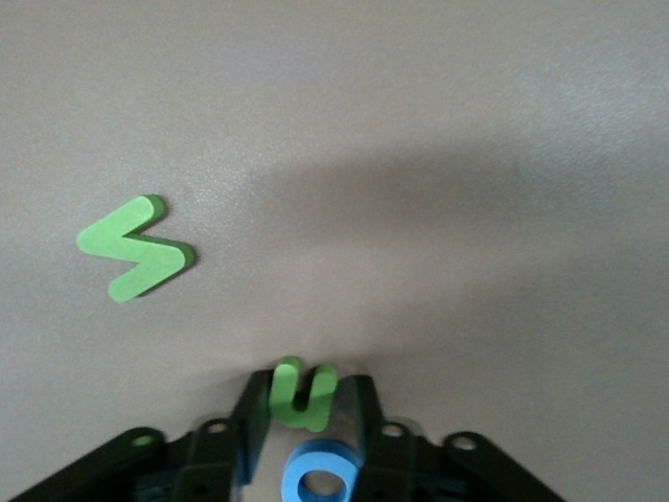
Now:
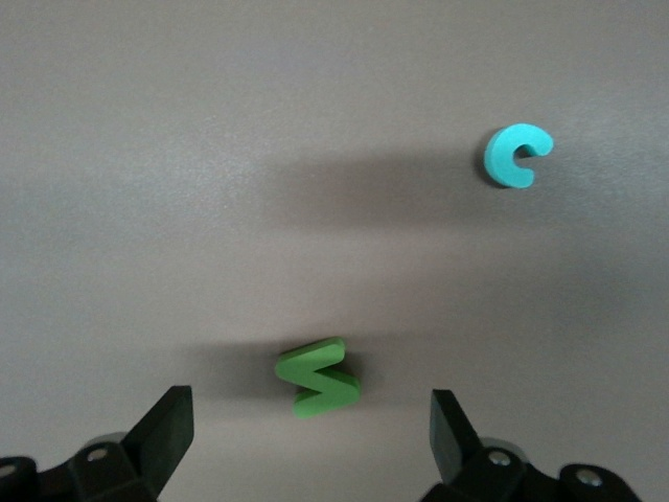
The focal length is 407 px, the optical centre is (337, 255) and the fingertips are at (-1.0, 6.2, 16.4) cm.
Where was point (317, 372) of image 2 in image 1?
[128, 237]
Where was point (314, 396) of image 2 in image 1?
[131, 270]
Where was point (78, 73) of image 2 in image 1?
out of view
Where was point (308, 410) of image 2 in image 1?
[127, 289]
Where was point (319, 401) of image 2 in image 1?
[138, 274]
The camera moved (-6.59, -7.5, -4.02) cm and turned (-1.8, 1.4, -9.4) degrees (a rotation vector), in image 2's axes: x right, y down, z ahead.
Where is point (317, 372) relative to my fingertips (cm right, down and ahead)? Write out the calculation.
Match in image 1: (128, 237)
Lens distortion: small
Corrected for the turn = (128, 237) rotated by (1.8, -1.4, 9.4) degrees = (122, 189)
Shift in x = 122 - 317 = -195 px
Pixels from centre = 122 - 337 = -215 px
Depth = (focal length * move right - pixels from centre * move ahead) / shift = (407 * (-6.59) - (-215) * (-4.02)) / (-195) = (-2682.13 - 864.3) / (-195) = -3546.43 / (-195) = 18.2 cm
Right of the camera = (x - centre x) * depth / focal length = (317 - 337) * 18.2 / 407 = -0.9 cm
Down from the camera = (y - centre y) * depth / focal length = (372 - 255) * 18.2 / 407 = 5.2 cm
From the fingertips = (right, down, depth) - fingertips = (-0.9, 5.2, 18.2) - (-1.0, 6.2, 16.4) = (0.1, -1.0, 1.8) cm
Between the fingers? no
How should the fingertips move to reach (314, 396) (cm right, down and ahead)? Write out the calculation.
Match in image 1: (131, 270)
Lens distortion: small
Corrected for the turn = (131, 270) rotated by (1.8, -1.4, 9.4) degrees = (120, 222)
Shift in x = 120 - 314 = -194 px
Pixels from centre = 120 - 337 = -217 px
Depth = (focal length * move right - pixels from centre * move ahead) / shift = (407 * (-6.59) - (-217) * (-4.02)) / (-194) = (-2682.13 - 872.34) / (-194) = -3554.47 / (-194) = 18.3 cm
Right of the camera = (x - centre x) * depth / focal length = (314 - 337) * 18.3 / 407 = -1.0 cm
Down from the camera = (y - centre y) * depth / focal length = (396 - 255) * 18.3 / 407 = 6.3 cm
From the fingertips = (right, down, depth) - fingertips = (-1.0, 6.3, 18.3) - (-1.0, 6.2, 16.4) = (0.0, 0.1, 1.9) cm
Between the fingers? no
